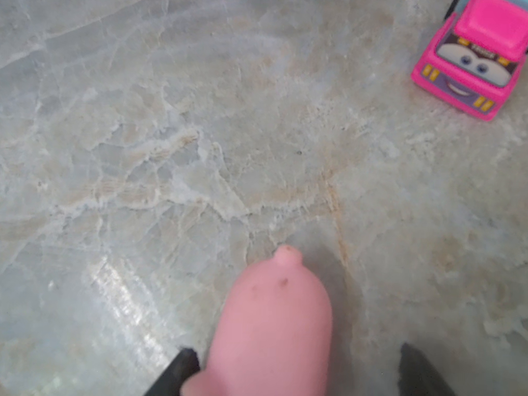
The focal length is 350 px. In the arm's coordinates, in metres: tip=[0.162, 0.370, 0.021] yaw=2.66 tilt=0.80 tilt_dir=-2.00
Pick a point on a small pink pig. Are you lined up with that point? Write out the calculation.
Small pink pig: pixel (273, 365)
Spot straight below the gripper: (295, 367)
Error right in the picture ≈ -0.004 m
Error up in the picture ≈ 0.004 m
Picture right, in the arm's axes = (cos(yaw), sin(yaw)) = (cos(2.66), sin(2.66)) = (-0.886, 0.463)
Picture up, in the arm's axes = (-sin(yaw), cos(yaw)) = (-0.463, -0.886)
Move = error right × picture right + error up × picture up = -0.004 × (-0.886, 0.463) + 0.004 × (-0.463, -0.886) = (0.002, -0.005) m
Goal = tip + move = (0.162, 0.370) + (0.002, -0.005) = (0.164, 0.365) m
Length of the move = √(0.002² + (-0.005)²) = 0.005 m
Lined up (within 0.02 m)? 0.005 < 0.02, so yes
